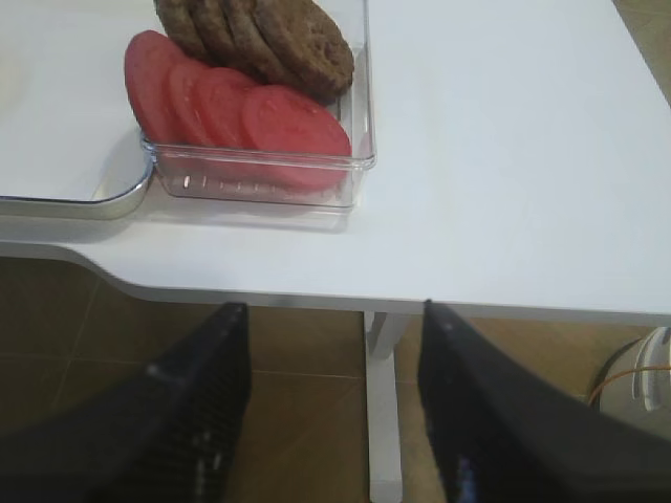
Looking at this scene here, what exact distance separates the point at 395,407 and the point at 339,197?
2.786ft

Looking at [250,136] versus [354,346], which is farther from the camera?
[354,346]

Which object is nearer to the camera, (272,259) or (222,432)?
(222,432)

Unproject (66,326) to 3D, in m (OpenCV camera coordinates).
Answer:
(-0.583, 0.195, 1.106)

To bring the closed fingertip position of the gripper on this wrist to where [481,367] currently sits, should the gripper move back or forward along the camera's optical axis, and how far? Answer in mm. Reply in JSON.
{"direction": "back", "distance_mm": 32}

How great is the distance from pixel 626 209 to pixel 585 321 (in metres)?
0.099

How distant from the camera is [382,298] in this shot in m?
0.300

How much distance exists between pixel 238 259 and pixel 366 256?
78 mm

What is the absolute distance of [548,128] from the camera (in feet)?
1.331

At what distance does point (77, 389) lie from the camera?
102.9 centimetres

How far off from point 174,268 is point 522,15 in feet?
1.339

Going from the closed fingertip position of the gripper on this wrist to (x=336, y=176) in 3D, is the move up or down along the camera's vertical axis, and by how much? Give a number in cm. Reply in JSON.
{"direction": "up", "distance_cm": 6.9}

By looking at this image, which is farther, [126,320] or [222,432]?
[126,320]

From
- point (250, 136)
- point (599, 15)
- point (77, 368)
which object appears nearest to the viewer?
point (250, 136)

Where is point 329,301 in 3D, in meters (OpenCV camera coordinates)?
(-0.005, 0.039, 0.300)

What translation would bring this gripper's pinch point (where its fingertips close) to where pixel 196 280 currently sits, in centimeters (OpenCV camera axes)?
(-8.1, -0.7, 17.3)

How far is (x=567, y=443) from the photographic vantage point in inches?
2.43

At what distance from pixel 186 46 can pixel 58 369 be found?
0.946m

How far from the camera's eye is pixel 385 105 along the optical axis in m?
0.399

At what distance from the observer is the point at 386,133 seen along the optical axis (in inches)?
15.04

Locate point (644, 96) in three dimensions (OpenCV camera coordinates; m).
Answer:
(0.262, -0.119, 0.443)

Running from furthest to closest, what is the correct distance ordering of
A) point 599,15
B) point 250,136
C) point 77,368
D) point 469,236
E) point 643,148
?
point 77,368 → point 599,15 → point 643,148 → point 469,236 → point 250,136

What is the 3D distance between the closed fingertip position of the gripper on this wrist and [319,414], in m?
1.005

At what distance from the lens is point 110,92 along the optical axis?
1.207 feet

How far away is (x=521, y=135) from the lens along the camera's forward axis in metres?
0.397

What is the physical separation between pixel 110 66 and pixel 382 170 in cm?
21.7

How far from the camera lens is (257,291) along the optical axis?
29.3 cm
